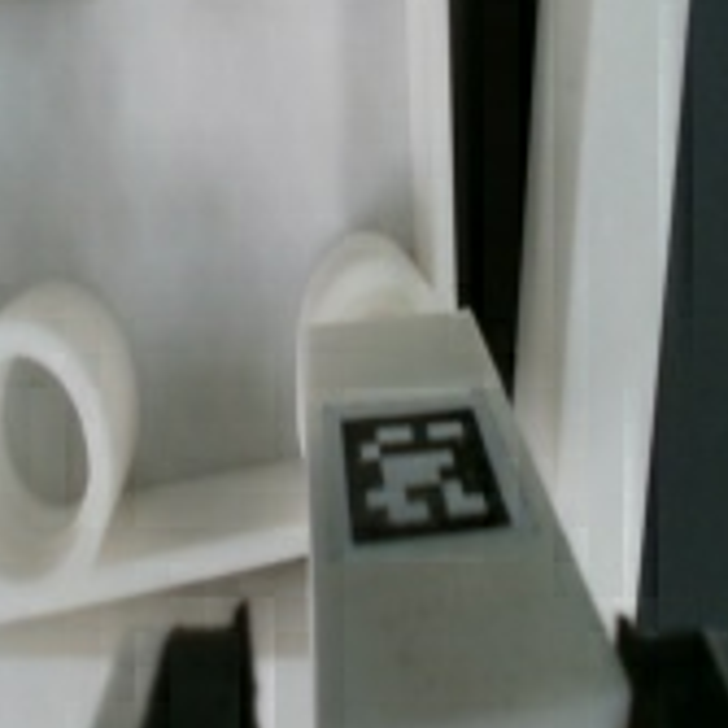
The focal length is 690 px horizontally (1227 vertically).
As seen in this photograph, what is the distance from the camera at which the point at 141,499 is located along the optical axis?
6.15 inches

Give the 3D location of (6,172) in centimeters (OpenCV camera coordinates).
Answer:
(-7.6, -2.3, 14.9)

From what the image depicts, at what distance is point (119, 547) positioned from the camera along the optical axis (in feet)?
0.465

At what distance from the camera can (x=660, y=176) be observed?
0.448 ft

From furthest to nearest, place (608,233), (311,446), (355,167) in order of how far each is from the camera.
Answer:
(355,167) > (608,233) > (311,446)

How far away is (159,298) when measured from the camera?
159 millimetres

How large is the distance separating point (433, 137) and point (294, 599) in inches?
2.48

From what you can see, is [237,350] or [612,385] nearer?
[612,385]

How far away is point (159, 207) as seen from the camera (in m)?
0.155

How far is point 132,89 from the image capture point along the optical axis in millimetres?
150

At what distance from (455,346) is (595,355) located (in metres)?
0.042

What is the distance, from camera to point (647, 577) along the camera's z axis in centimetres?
18.3

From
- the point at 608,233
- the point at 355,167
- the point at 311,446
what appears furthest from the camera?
the point at 355,167

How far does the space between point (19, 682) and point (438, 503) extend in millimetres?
93

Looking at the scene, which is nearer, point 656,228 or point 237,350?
point 656,228

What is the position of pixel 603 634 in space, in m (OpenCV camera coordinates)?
(0.025, 0.016, 0.072)

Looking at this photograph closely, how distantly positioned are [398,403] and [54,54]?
0.304 feet

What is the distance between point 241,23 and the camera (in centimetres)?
15.0

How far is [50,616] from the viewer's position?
5.53 inches

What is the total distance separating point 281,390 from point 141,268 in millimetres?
35

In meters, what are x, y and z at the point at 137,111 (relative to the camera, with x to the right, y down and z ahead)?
(-0.049, -0.031, 0.151)

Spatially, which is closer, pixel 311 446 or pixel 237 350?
pixel 311 446

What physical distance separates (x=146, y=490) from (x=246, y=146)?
0.163ft
